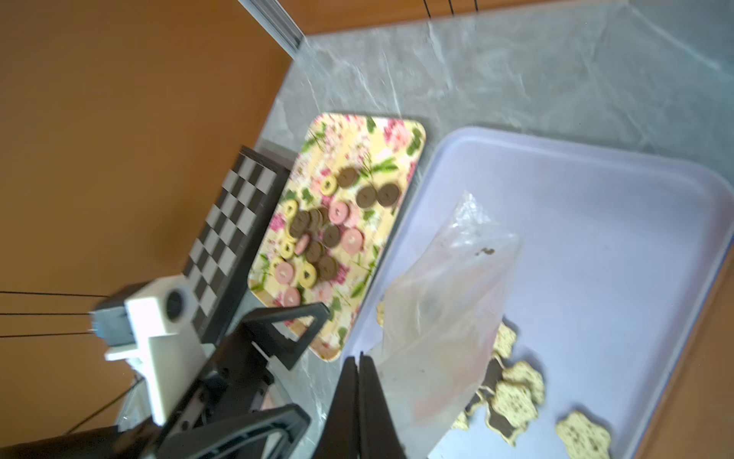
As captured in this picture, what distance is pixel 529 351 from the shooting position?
21.6 centimetres

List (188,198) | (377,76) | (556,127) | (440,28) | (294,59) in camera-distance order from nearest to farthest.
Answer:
1. (556,127)
2. (440,28)
3. (377,76)
4. (188,198)
5. (294,59)

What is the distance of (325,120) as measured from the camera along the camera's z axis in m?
0.42

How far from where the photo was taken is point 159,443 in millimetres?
156

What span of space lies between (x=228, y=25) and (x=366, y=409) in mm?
653

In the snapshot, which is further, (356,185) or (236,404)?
(356,185)

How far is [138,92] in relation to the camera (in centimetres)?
44.3

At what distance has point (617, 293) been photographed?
0.20m

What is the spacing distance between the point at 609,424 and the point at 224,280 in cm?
47.2

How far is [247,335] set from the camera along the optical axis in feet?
0.78

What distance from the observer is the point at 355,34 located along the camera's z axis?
1.517 ft

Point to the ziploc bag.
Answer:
(444,310)

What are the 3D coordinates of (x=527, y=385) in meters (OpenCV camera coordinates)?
(0.134, 0.120, 0.204)

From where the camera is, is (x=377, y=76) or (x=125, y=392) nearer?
(x=377, y=76)

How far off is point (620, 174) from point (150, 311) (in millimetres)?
365

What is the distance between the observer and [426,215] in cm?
29.6

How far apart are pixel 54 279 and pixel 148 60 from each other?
384 millimetres

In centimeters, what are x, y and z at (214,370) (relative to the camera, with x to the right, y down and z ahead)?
(-10.9, 10.3, 19.5)
